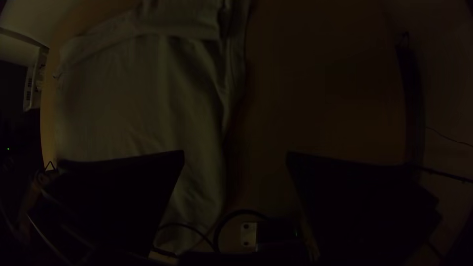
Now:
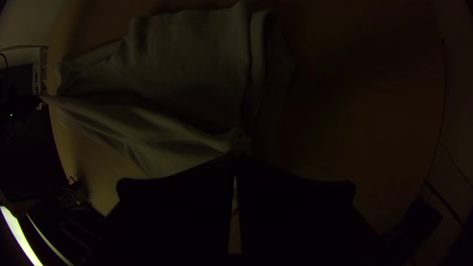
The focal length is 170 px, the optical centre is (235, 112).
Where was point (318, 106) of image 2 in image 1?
[273, 25]
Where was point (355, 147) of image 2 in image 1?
[312, 51]
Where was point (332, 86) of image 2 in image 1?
[280, 14]
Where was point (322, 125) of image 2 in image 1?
[279, 37]
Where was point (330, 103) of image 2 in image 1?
[281, 23]
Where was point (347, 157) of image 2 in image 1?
[308, 60]
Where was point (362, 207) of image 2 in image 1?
[347, 118]
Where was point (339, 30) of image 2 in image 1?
out of view
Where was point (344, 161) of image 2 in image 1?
[306, 63]
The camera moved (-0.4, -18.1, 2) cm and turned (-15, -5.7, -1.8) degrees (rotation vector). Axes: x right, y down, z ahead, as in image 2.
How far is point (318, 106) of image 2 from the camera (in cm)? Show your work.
Match in image 1: (273, 25)
Lens distortion: too large to triangulate
Depth ≈ 16.5 cm
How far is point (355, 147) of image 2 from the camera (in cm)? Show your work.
Match in image 1: (312, 51)
Lens distortion: too large to triangulate
Depth ≈ 16.1 cm
